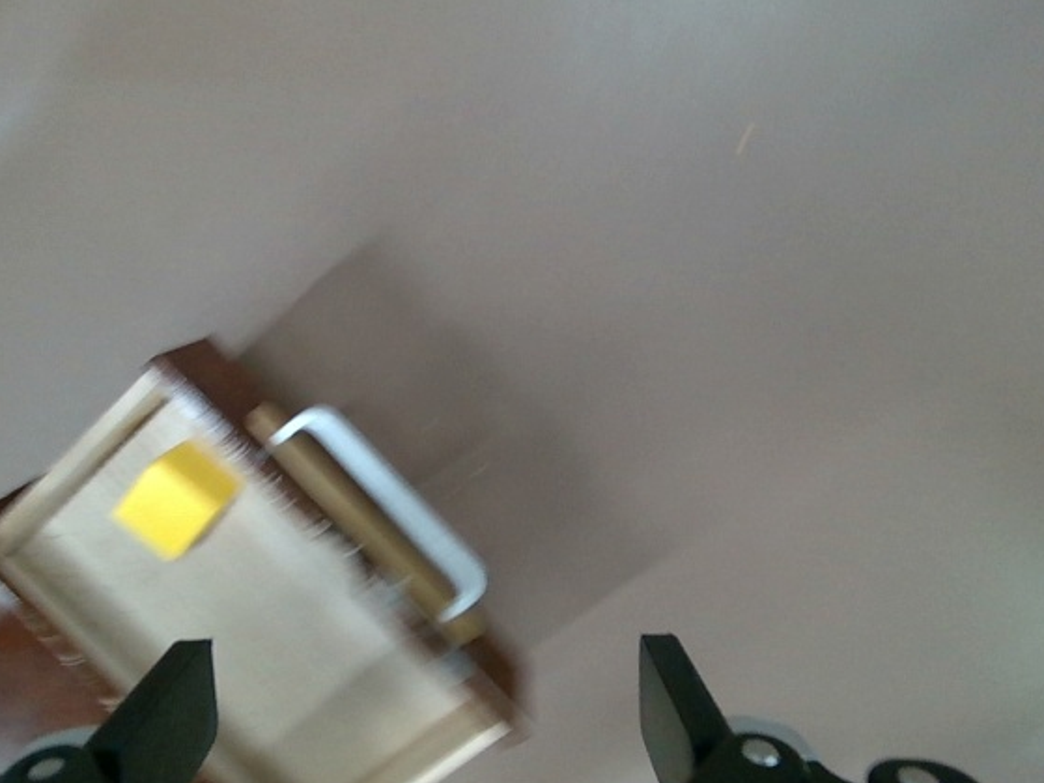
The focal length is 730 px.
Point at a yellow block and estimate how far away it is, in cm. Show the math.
Location: (182, 492)
Edge pixels: (142, 540), (213, 455)
Span in the image = √((213 - 142)² + (540 - 455)²) = 111 px
Physical span ≈ 6.7 cm
Distance = focal length · physical span / span in the image = 730 · 6.7 / 111 = 44.1 cm
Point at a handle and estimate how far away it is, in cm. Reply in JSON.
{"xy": [352, 451], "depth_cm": 46.7}
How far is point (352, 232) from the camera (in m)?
0.549
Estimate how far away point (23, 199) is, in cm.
57.4
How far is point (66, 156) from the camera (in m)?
0.560
